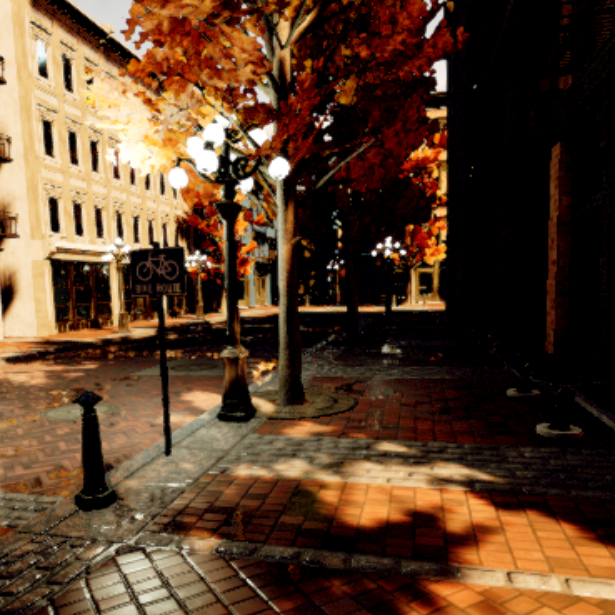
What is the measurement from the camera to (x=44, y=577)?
112 inches

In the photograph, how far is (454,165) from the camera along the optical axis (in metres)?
21.2

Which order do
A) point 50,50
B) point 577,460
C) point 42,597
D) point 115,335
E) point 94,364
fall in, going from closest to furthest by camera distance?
point 42,597, point 577,460, point 94,364, point 115,335, point 50,50

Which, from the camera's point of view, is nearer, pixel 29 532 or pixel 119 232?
pixel 29 532

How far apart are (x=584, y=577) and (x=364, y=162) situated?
5430 millimetres

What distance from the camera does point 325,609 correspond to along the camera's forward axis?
2.60m

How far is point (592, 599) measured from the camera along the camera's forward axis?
8.98 feet

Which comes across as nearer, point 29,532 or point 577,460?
point 29,532

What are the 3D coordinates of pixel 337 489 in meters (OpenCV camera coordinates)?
(0.23, 1.48, 4.23)

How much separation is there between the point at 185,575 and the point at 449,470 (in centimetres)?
254

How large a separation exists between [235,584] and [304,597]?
399 millimetres

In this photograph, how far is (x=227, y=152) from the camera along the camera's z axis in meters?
6.35

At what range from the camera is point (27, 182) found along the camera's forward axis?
66.6ft

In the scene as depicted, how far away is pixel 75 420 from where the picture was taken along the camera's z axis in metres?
7.09

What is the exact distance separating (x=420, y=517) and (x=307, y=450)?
1674 mm

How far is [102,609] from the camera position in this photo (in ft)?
8.45

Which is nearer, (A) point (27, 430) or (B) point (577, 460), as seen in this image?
(B) point (577, 460)

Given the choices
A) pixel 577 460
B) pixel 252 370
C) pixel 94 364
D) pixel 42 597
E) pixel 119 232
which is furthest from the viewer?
pixel 119 232

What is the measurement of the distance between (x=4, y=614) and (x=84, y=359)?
12.2 metres

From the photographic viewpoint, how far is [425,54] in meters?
6.39

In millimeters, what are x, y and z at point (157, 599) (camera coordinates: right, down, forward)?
(-804, 1561, 2676)

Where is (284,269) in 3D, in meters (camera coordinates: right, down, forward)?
(-0.32, -0.47, 6.87)

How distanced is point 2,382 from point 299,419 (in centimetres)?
730
